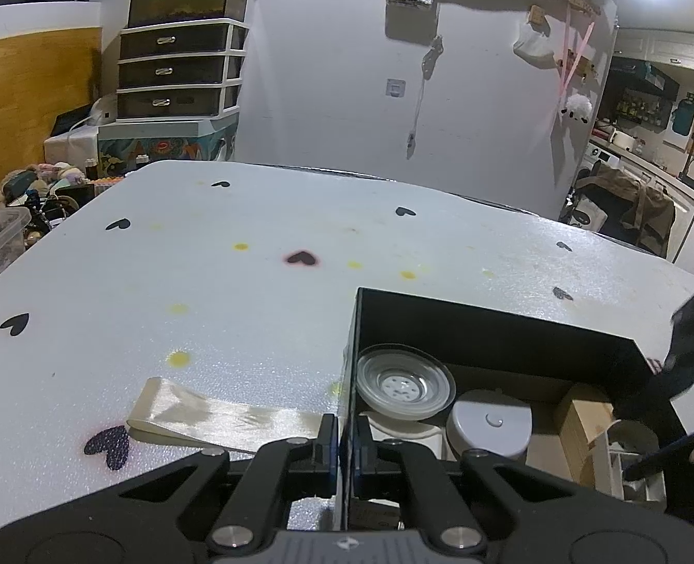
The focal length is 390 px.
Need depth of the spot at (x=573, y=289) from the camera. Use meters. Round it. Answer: roughly 0.41 m
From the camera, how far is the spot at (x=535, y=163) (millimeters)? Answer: roughly 1129 mm
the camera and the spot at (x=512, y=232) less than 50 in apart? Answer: yep
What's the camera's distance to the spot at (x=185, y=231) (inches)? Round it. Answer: roughly 15 in
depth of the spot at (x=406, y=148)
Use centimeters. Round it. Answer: roughly 116 cm
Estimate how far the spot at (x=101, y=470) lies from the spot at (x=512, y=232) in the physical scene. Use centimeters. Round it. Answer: roughly 54 cm
